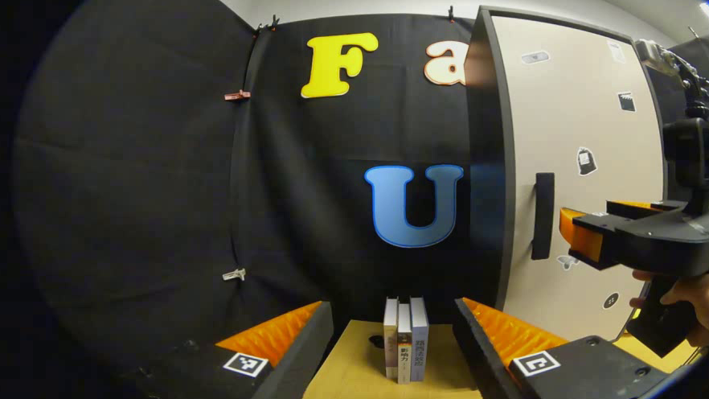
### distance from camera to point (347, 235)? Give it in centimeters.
The depth is 83.9 centimeters.

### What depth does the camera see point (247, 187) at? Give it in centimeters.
That's 85.5 centimeters.

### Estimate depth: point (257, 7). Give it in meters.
Around 0.888 meters.

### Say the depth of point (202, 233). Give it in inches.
About 27.3 inches.

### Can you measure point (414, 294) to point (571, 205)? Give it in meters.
Roughly 0.639 meters.

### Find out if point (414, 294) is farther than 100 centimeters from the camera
no

